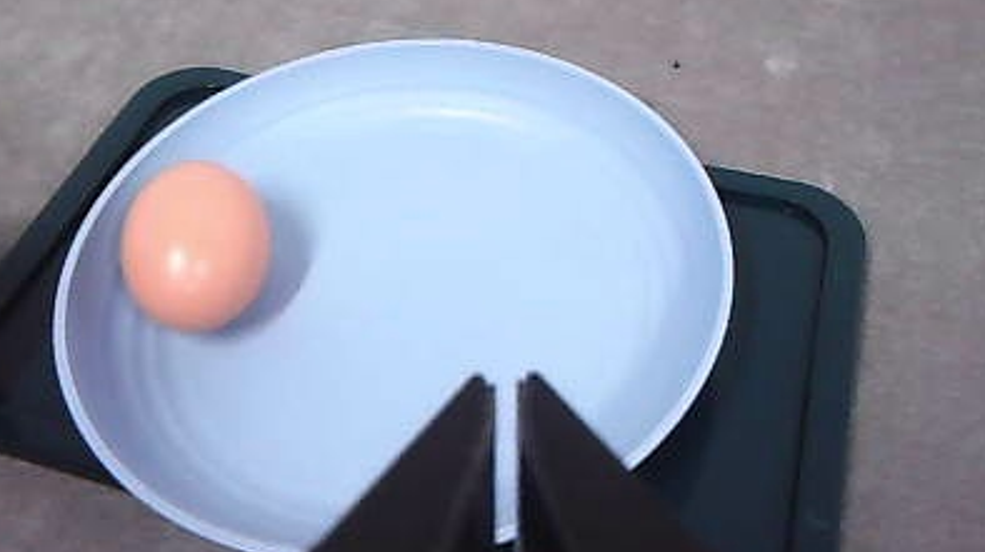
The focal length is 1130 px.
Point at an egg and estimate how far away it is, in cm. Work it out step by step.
Position in the image: (193, 246)
Endpoints: (195, 163), (195, 330)
Apparent size = 330 − 163 = 167 px
Real size ≈ 5.1 cm
Distance from the camera = focal length × real size ÷ apparent size = 1130 × 5.1 ÷ 167 = 34.5 cm
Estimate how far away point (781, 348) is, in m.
0.343
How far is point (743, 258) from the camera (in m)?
0.369
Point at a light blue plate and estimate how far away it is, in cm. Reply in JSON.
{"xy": [483, 213], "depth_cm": 37.5}
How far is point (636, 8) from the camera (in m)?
0.471
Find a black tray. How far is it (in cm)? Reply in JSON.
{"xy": [748, 470], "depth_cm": 31.4}
